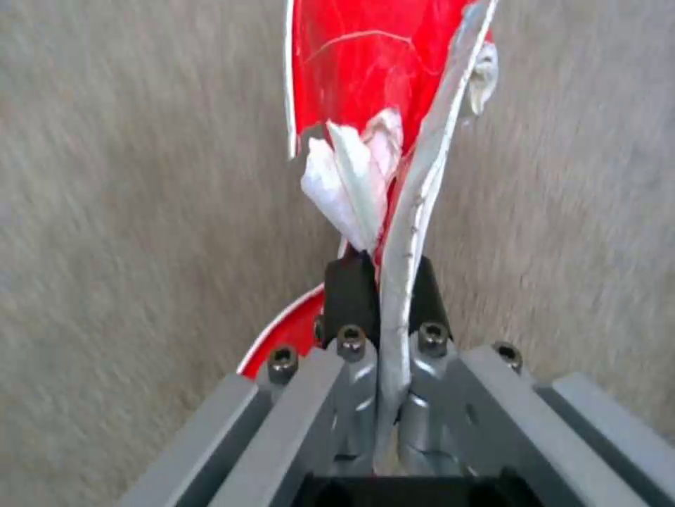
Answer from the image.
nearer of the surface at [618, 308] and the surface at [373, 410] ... surface at [373, 410]
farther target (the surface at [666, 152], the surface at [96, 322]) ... surface at [666, 152]
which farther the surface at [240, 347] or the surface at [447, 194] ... surface at [447, 194]
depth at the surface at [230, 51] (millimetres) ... 173
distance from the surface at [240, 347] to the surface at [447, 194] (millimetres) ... 124
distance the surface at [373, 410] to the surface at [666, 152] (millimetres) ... 267
